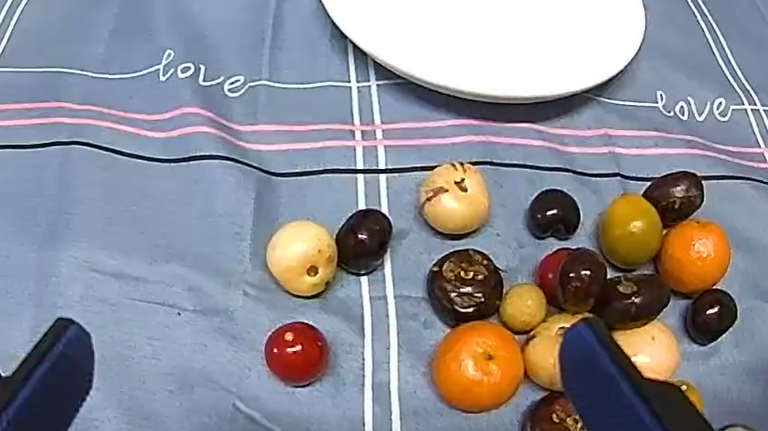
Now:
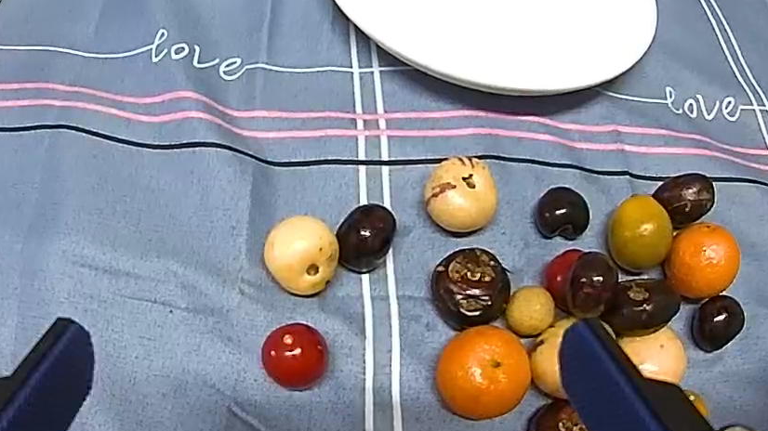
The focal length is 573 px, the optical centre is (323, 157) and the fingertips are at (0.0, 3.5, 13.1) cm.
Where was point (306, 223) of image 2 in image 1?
[306, 227]
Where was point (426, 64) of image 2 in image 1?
[421, 76]
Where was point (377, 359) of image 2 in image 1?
[375, 356]
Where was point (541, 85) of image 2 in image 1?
[532, 92]
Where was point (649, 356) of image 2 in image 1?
[641, 348]
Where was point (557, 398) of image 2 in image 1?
[552, 390]
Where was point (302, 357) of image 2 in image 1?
[303, 353]
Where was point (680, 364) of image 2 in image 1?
[673, 356]
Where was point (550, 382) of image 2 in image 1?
[545, 375]
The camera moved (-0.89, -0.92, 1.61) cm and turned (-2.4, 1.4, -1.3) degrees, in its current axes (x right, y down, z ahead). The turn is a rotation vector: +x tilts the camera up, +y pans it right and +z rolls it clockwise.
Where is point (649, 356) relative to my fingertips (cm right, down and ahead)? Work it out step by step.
In image 1: (641, 348)
Lens distortion: too large to triangulate
Depth by eye ≈ 23.6 cm
Right of the camera ≈ 16.0 cm
Down from the camera ≈ 9.8 cm
From the fingertips = (right, down, depth) - fingertips = (16.0, 9.8, 23.6) - (0.0, 3.5, 13.1) = (16.0, 6.3, 10.5) cm
Between the fingers? no
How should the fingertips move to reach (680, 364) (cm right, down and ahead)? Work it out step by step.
In image 1: (673, 356)
Lens distortion: too large to triangulate
Depth by eye ≈ 23.3 cm
Right of the camera ≈ 17.9 cm
Down from the camera ≈ 10.4 cm
From the fingertips = (right, down, depth) - fingertips = (17.9, 10.4, 23.3) - (0.0, 3.5, 13.1) = (17.9, 6.9, 10.2) cm
Between the fingers? no
